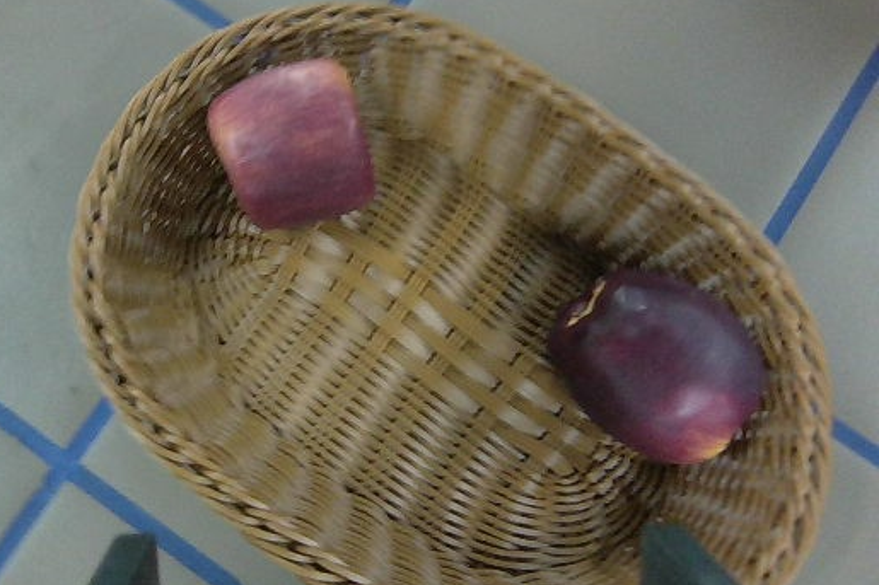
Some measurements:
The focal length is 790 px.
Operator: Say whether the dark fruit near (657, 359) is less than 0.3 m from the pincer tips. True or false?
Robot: true
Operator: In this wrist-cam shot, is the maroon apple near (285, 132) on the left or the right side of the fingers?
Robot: left
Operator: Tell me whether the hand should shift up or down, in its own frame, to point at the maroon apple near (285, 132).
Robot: up
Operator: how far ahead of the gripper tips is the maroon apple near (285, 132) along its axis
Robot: approx. 18.9 cm
